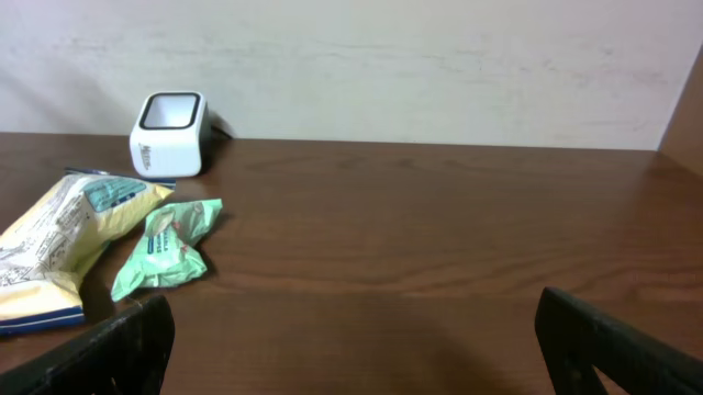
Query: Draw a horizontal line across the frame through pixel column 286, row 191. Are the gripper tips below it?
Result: yes
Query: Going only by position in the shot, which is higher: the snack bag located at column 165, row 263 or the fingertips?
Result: the snack bag located at column 165, row 263
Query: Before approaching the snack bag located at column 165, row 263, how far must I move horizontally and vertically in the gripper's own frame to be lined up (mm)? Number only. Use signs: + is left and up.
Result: (+157, -107)
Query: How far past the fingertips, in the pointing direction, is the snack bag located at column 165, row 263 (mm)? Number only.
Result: 178
